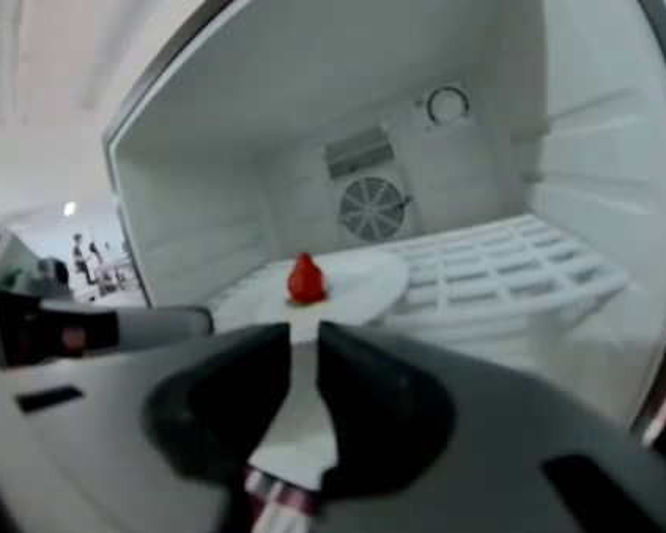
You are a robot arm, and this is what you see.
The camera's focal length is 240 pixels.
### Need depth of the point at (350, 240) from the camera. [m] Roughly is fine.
0.32

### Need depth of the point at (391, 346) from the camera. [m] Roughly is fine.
0.09

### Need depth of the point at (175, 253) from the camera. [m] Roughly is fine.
0.23

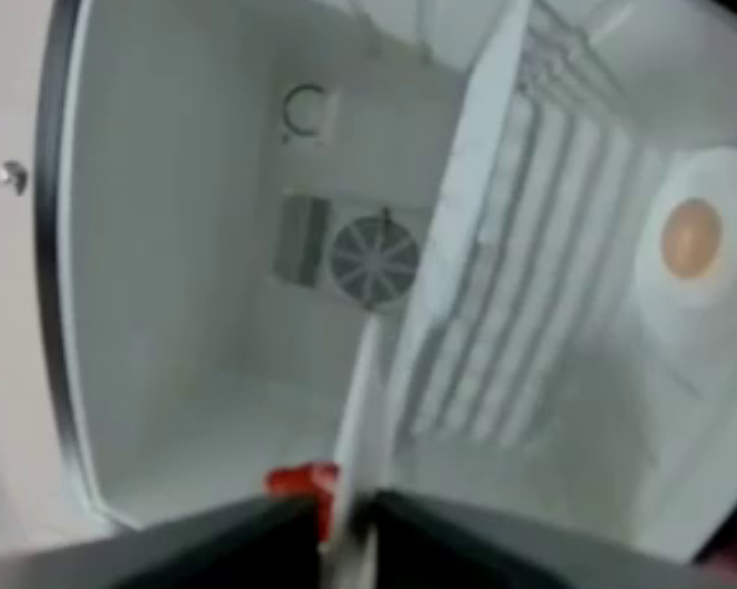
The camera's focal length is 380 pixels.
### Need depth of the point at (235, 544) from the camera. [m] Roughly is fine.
0.07

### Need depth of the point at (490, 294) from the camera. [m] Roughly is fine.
0.36

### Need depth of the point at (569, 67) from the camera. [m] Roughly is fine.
0.22

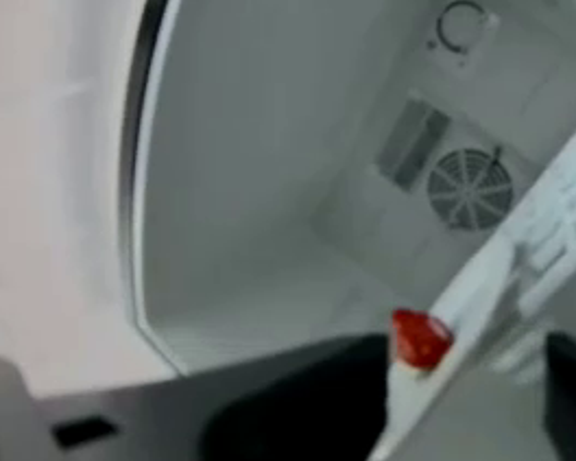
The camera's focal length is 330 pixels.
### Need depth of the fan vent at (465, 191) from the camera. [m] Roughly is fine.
0.26

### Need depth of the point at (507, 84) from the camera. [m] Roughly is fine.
0.21

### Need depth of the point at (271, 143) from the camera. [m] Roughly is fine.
0.25

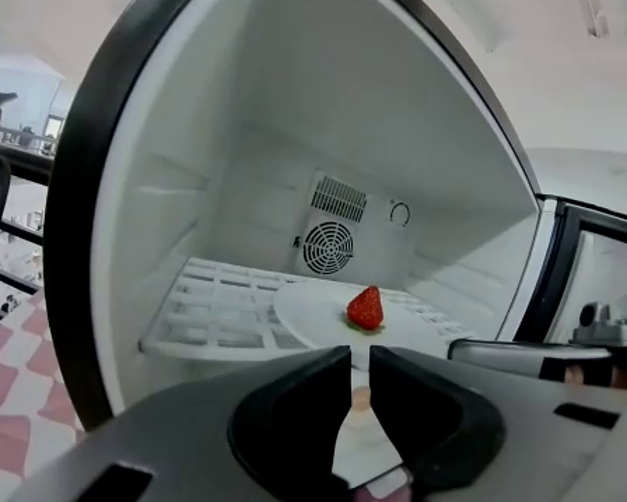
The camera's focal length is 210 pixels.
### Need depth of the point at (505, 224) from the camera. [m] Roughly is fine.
0.22

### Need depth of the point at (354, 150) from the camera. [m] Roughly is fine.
0.25

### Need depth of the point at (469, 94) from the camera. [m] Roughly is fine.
0.09

